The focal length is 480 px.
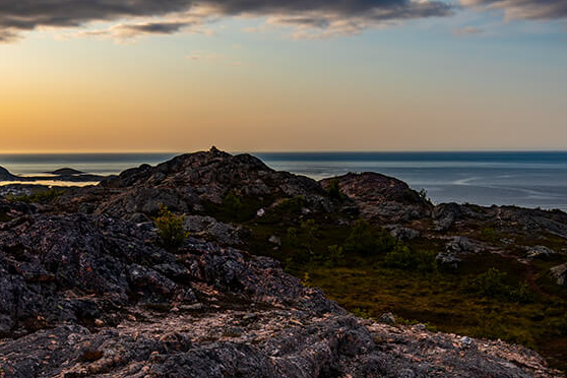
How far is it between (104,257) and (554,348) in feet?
176

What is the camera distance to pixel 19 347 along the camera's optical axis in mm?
12872

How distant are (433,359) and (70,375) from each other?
13.5 metres

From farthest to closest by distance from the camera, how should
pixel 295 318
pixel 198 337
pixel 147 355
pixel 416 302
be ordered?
pixel 416 302 > pixel 295 318 > pixel 198 337 > pixel 147 355

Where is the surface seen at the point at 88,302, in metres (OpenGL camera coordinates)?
(-7.52, -4.39, -17.83)

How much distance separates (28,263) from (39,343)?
6.24 meters

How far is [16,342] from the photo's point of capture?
13.1 meters

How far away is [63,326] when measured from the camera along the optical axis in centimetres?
1512

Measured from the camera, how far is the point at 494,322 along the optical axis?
61032 millimetres

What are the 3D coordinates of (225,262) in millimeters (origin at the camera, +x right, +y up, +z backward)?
(-3219, -4032, -25565)

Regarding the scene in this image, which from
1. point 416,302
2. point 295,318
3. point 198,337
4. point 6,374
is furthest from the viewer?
point 416,302

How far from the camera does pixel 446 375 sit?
16997 mm

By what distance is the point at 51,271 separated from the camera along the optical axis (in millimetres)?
18895

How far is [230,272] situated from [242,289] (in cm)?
121

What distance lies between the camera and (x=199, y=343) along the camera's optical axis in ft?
51.7

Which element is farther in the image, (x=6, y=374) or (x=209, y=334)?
(x=209, y=334)

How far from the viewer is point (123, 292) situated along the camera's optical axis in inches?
776

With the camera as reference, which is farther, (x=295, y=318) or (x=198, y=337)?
(x=295, y=318)

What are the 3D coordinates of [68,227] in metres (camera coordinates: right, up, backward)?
(-9.86, -1.78, -21.22)

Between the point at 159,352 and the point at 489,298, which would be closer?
the point at 159,352

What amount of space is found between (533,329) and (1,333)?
213 ft

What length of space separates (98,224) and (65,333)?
33.1ft

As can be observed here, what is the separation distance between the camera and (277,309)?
2301 cm
